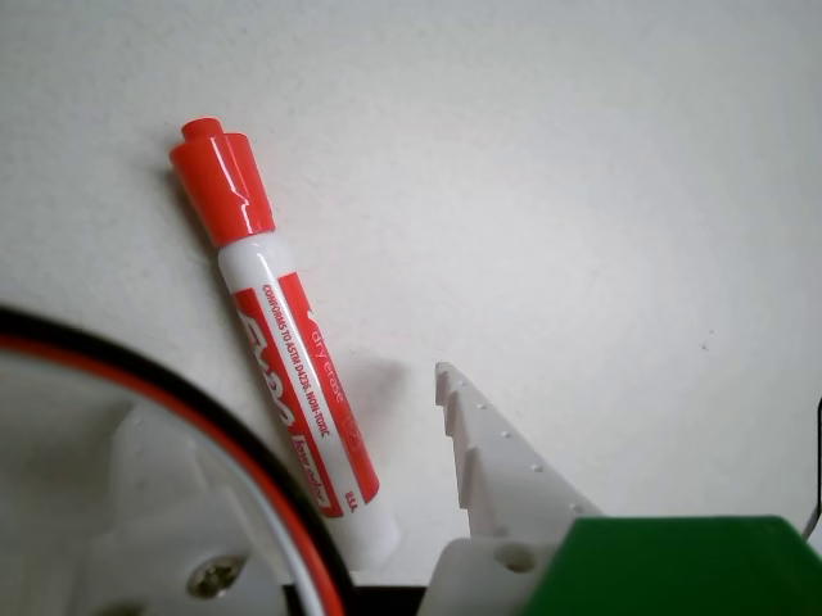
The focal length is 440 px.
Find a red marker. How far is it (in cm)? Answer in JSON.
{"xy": [284, 349], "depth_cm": 13.1}
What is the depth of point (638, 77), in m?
0.20
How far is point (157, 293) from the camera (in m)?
0.14
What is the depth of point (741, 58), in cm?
22.1
